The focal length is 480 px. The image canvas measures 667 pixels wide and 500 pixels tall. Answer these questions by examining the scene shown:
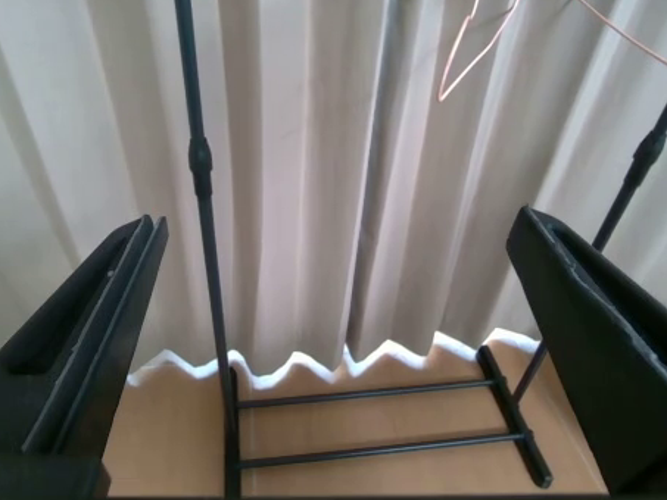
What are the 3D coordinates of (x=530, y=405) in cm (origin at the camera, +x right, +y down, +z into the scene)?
(54.1, 42.9, 136.1)

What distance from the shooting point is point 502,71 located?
2.942 ft

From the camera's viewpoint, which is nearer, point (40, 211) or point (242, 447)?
point (40, 211)

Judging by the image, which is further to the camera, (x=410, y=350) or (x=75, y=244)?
(x=410, y=350)

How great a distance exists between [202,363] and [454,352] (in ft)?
2.450

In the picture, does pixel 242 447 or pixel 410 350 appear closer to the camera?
pixel 242 447

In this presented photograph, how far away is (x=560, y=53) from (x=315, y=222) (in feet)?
1.870

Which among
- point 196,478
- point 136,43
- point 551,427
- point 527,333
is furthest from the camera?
point 527,333

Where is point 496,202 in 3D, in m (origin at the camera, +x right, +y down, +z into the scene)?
(0.377, -0.112, 1.146)

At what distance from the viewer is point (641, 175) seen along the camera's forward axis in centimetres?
83.8

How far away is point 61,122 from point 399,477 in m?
1.072

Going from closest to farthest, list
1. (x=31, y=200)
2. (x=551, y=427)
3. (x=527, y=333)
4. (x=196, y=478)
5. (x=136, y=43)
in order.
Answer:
(x=136, y=43) < (x=31, y=200) < (x=196, y=478) < (x=551, y=427) < (x=527, y=333)

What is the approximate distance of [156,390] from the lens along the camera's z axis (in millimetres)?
1298

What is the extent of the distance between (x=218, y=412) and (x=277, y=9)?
988 millimetres

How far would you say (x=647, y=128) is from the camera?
104.1 centimetres

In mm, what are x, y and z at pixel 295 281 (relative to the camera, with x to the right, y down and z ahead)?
(-97, 78, 1188)

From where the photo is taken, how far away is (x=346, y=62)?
82.6cm

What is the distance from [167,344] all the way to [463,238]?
83.4 centimetres

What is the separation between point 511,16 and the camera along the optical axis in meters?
0.823

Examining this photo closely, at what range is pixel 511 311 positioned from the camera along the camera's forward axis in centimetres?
146.8

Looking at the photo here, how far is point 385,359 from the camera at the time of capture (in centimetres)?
144.3

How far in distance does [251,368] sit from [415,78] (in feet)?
2.830

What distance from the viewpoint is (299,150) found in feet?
3.070
